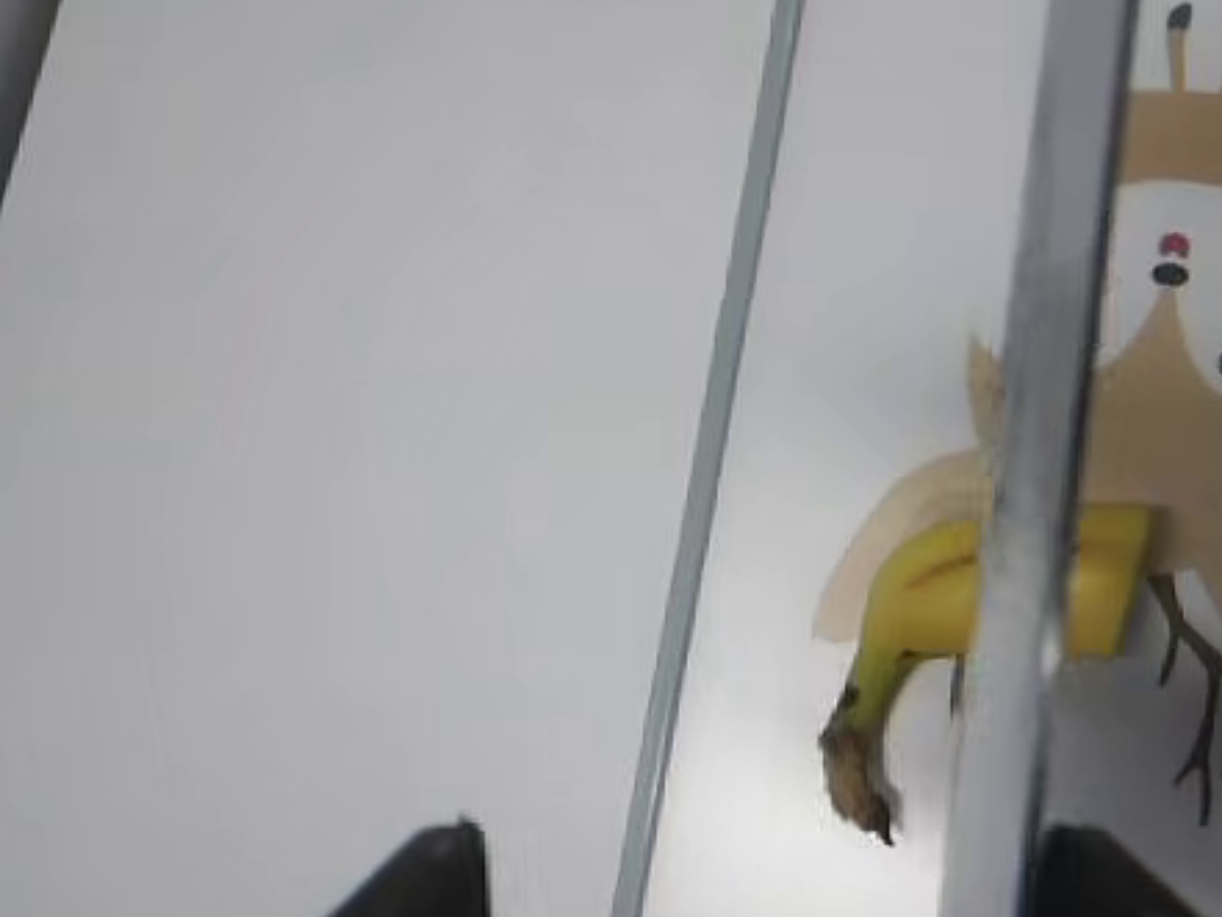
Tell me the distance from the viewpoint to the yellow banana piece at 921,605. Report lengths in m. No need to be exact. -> 0.31
